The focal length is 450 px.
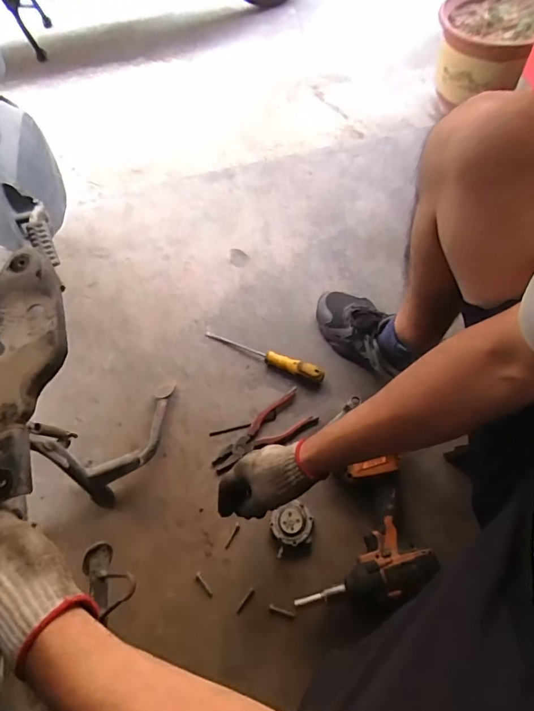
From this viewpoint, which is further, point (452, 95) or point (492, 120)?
point (452, 95)

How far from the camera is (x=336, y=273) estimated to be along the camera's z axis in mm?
953

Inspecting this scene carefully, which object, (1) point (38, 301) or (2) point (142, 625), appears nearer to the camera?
(1) point (38, 301)

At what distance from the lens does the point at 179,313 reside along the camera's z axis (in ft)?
3.04

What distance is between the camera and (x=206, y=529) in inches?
29.00

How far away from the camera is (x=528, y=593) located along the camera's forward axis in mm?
369

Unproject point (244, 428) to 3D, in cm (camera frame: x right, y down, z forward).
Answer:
(-4.1, 13.2, 80.6)

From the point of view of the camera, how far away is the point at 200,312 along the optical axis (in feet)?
3.06

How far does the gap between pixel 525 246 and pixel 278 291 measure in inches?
22.68

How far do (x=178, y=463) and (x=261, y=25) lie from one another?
2.43 metres

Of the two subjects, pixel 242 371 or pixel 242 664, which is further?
pixel 242 371

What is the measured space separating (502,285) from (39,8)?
2530 mm

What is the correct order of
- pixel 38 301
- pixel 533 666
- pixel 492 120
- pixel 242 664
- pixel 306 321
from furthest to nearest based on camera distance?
pixel 306 321, pixel 242 664, pixel 38 301, pixel 492 120, pixel 533 666

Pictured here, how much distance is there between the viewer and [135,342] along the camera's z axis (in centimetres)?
88.3

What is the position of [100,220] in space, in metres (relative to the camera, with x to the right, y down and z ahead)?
(-0.404, -0.329, 1.082)

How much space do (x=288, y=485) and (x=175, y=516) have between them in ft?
1.06

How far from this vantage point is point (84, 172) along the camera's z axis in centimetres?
123.4

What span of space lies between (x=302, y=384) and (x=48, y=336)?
500mm

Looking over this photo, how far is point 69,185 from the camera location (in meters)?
1.19

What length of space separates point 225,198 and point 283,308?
360 mm

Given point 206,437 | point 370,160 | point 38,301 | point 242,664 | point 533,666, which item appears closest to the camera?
point 533,666

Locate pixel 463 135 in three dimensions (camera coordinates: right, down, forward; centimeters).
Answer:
(17.6, -19.7, 39.9)

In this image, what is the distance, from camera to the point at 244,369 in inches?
34.09
